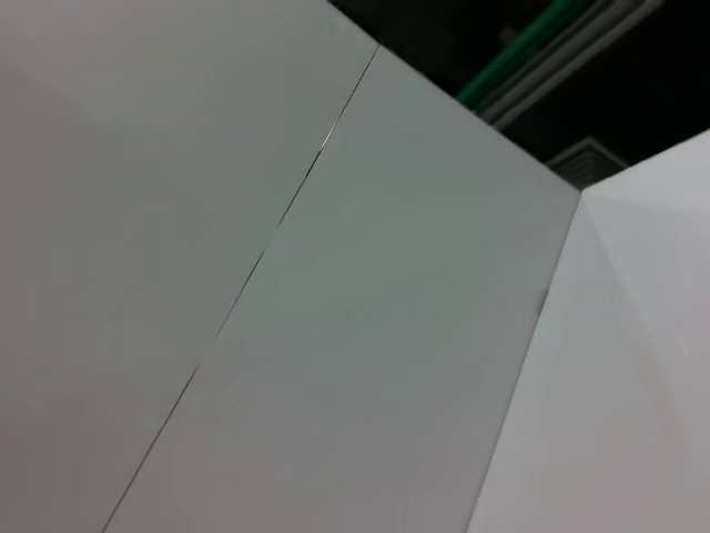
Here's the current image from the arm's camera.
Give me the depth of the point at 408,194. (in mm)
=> 917
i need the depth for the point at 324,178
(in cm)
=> 86.2
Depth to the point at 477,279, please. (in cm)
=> 94.0
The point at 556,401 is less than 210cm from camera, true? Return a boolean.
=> true
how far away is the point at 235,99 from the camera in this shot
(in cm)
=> 82.7
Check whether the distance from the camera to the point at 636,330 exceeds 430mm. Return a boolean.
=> true
